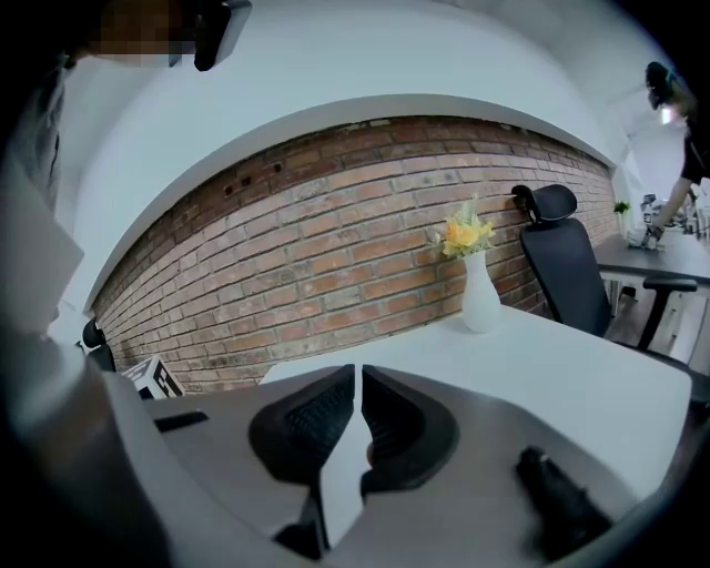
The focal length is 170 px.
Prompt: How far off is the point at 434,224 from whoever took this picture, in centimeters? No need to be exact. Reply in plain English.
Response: The point at 434,224 sits about 49 centimeters away.

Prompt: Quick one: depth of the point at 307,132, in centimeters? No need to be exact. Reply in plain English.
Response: Close to 40 centimeters.

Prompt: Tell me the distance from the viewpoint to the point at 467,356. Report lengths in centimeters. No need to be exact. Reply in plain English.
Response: Somewhere near 31 centimeters.

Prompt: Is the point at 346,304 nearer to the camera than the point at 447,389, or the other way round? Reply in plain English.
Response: Looks like the point at 447,389.

